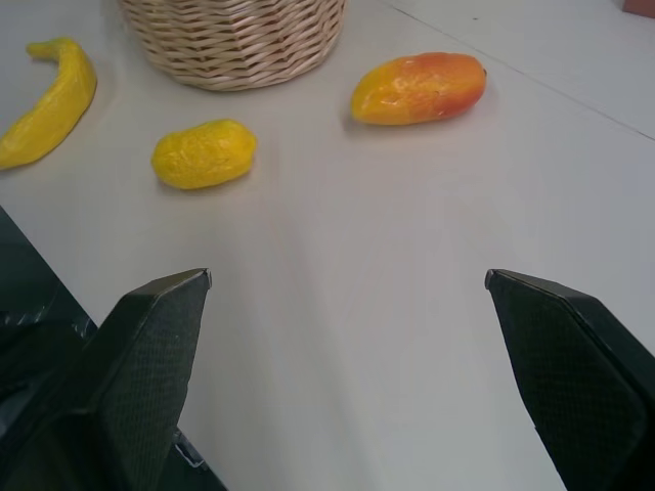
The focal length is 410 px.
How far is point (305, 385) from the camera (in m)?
0.236
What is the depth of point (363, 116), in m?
0.304
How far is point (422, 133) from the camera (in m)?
0.327
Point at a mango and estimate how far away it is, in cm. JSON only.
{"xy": [418, 88], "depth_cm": 30.0}
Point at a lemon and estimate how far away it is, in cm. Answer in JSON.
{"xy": [203, 154], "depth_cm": 28.2}
